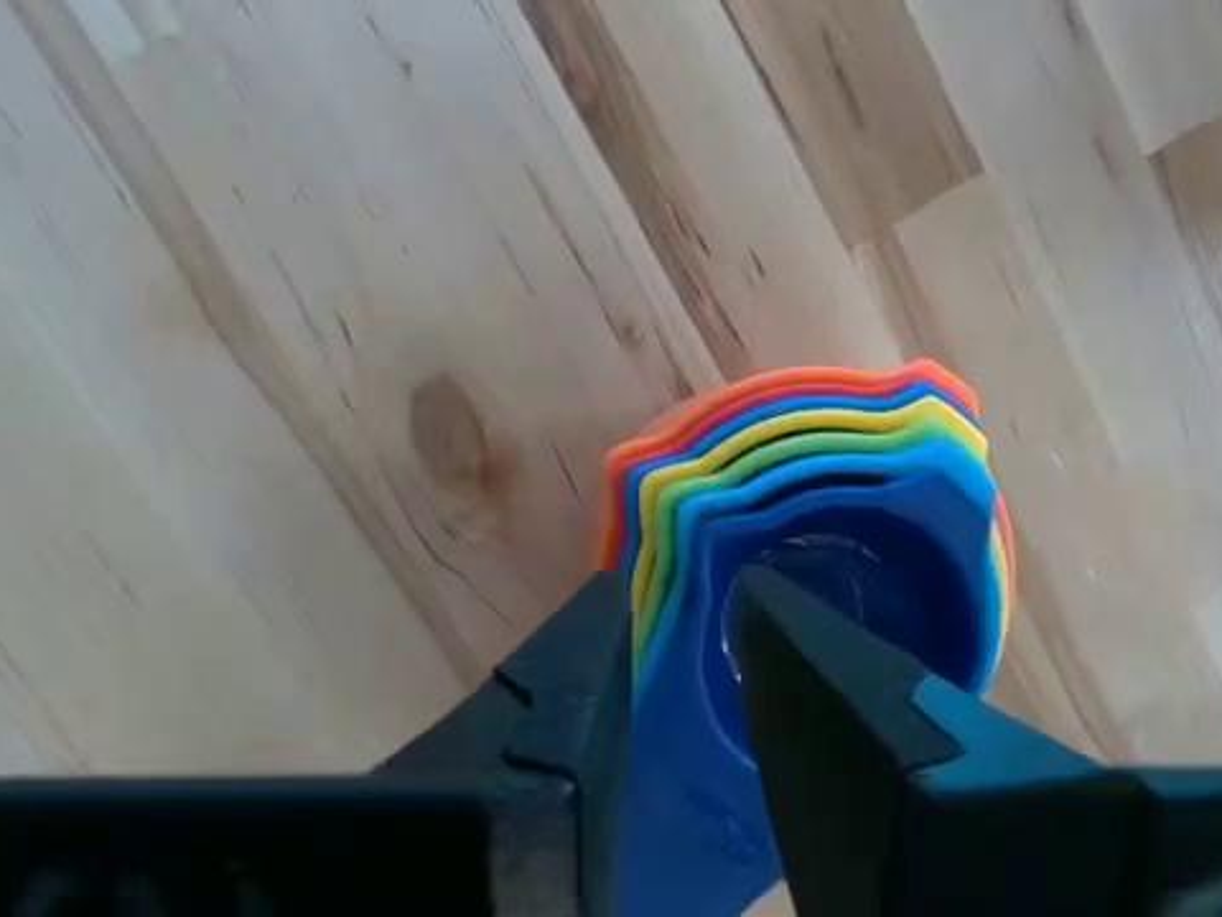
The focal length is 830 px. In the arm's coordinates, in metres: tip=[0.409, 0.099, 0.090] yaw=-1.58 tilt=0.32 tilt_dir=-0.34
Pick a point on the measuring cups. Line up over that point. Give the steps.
Measuring cups: at (818, 551)
Spot straight below the gripper: (656, 560)
Offset right in the image ≈ 0.029 m
Offset up in the image ≈ 0.000 m
Image right, in the arm's axes = (cos(yaw), sin(yaw)) = (cos(-1.58), sin(-1.58)) = (-0.009, -1.000)
Image up, in the arm's axes = (-sin(yaw), cos(yaw)) = (1.000, -0.009)
Move = offset right · image right + offset up · image up = 0.029 · (-0.009, -1.000) + 0.000 · (1.000, -0.009) = (0.000, -0.029) m
New position = tip + move = (0.409, 0.099) + (0.000, -0.029) = (0.409, 0.070) m
Length of the move = √(0.000² + (-0.029)²) = 0.029 m
Lined up before moving (within 0.02 m)? 0.029 ≥ 0.02, so no
